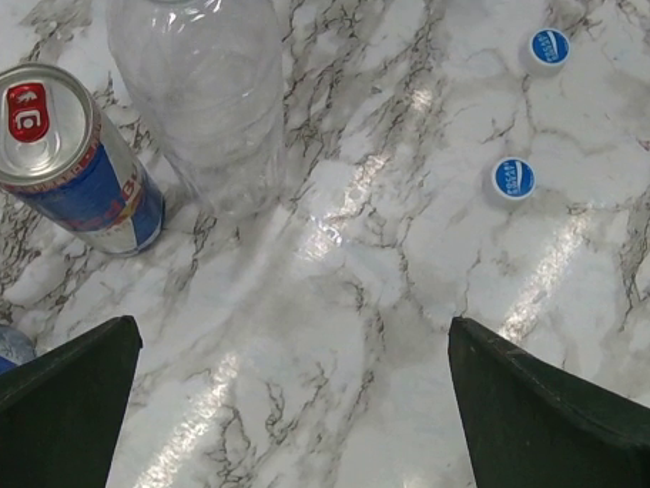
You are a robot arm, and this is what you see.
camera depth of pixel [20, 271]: 13.0 inches
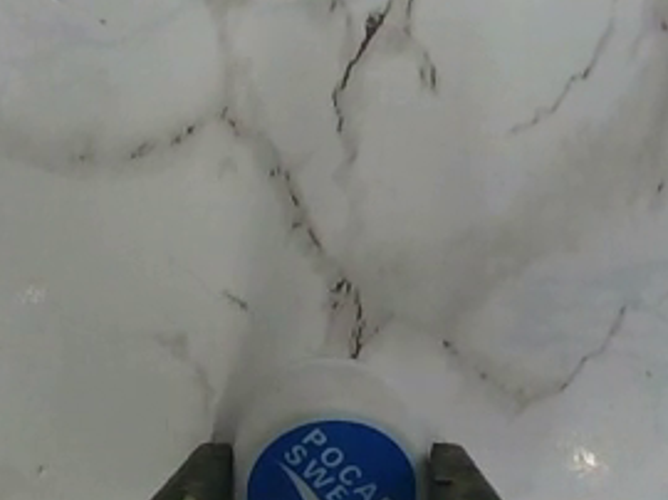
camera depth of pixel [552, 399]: 5.9 inches
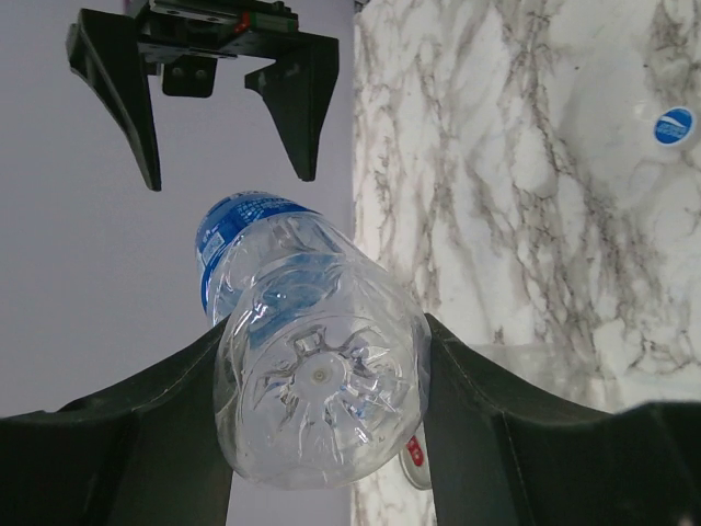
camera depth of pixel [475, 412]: 2.9 inches
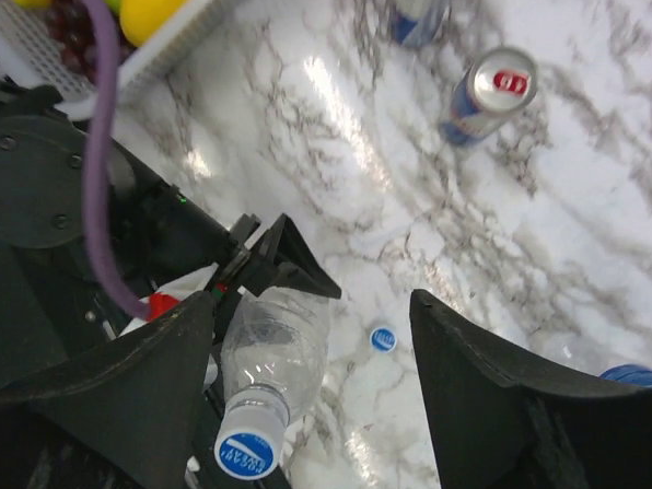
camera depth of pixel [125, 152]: 10.7 inches
